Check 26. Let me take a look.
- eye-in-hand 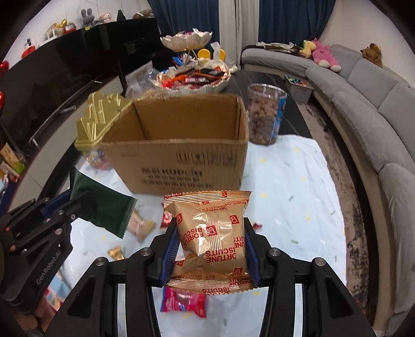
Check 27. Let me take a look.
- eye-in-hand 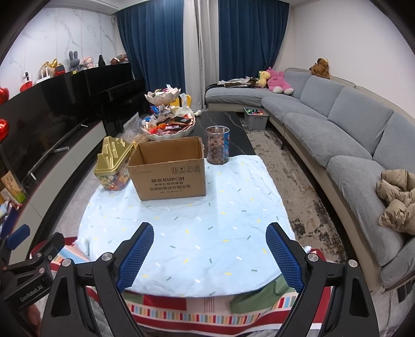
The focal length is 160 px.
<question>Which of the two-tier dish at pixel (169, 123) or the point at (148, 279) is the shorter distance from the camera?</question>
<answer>The point at (148, 279)</answer>
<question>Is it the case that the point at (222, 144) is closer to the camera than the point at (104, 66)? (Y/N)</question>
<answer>Y</answer>
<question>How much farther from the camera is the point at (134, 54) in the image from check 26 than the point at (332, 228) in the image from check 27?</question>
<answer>16.9 inches</answer>
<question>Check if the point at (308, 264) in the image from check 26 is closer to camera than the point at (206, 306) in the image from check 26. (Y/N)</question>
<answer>Y</answer>
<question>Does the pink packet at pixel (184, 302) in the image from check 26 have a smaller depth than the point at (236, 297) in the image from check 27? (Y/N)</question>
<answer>Y</answer>
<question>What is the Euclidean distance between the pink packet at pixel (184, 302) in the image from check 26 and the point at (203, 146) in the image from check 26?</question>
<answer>8.9 inches</answer>
